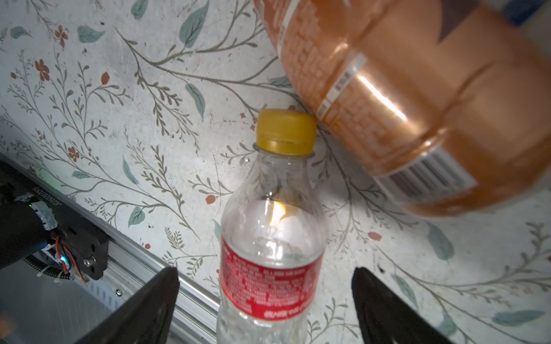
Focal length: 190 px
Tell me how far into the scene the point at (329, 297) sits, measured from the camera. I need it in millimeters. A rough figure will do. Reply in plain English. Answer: The picture puts the point at (329, 297) at a depth of 152 millimetres.
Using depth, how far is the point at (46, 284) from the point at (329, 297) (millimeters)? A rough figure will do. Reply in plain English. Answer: The estimated distance from the point at (329, 297) to the point at (46, 284) is 439 millimetres.
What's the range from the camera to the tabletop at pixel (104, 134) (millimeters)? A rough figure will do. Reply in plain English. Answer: The distance between the lens and the tabletop at pixel (104, 134) is 183 millimetres.
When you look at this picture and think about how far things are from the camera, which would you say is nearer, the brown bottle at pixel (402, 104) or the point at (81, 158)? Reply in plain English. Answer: Comparing the brown bottle at pixel (402, 104) and the point at (81, 158), the smaller distance from the camera belongs to the brown bottle at pixel (402, 104).
